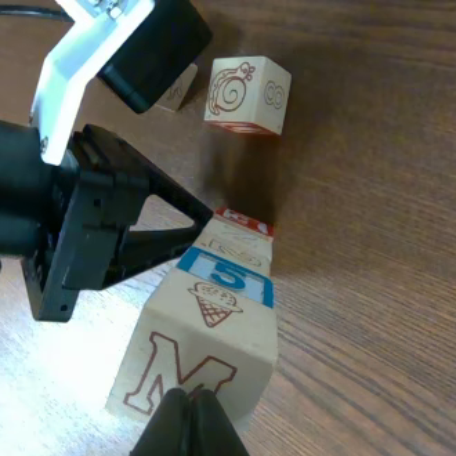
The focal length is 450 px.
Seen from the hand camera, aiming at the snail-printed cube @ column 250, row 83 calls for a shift up.
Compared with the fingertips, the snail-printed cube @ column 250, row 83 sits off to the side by 27 mm to the right.
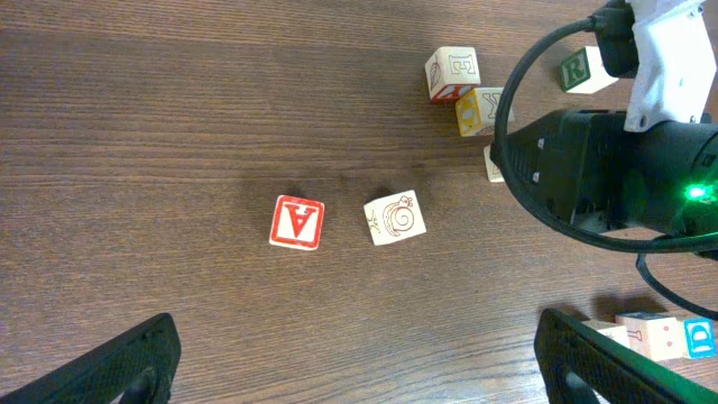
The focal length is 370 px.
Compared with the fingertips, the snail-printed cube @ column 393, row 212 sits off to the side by 23 mm to the right.
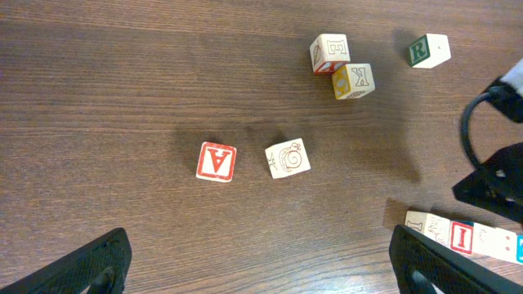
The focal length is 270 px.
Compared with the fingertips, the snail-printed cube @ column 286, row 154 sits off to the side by 23 mm to the right.
